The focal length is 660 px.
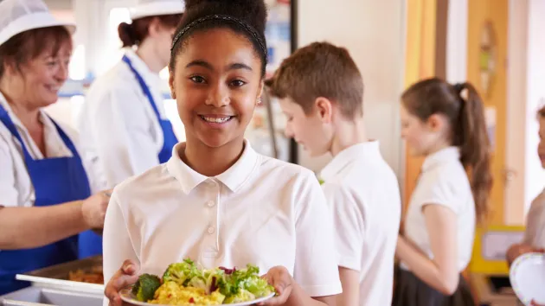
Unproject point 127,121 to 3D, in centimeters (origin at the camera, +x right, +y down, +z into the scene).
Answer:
(-43, -9, 196)

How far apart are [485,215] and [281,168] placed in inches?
73.4

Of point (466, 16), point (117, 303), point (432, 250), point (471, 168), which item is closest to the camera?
point (117, 303)

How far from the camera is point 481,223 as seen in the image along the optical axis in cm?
270

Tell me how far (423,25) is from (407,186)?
82 cm

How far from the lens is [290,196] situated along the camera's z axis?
1024 millimetres

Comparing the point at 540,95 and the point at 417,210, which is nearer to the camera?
the point at 417,210

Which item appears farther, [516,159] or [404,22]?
[516,159]

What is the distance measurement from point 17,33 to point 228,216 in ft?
3.24

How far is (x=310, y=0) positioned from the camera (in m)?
3.37

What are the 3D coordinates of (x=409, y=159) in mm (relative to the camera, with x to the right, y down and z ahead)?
(688, 33, 3293)

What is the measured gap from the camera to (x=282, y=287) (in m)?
0.88

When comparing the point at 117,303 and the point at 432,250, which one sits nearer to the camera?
the point at 117,303

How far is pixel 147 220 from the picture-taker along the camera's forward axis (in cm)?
102

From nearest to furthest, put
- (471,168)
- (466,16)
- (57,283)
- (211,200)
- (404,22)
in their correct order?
1. (211,200)
2. (57,283)
3. (471,168)
4. (404,22)
5. (466,16)

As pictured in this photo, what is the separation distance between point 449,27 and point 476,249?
1.26 m

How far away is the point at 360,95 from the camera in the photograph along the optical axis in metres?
1.53

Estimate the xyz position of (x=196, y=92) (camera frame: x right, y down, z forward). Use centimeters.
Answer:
(-11, -9, 98)

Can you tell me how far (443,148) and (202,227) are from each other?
5.29 ft

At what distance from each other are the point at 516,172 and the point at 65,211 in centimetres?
346

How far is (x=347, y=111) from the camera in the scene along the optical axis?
1.50 metres

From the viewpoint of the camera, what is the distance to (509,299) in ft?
7.84

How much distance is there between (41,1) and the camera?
177cm
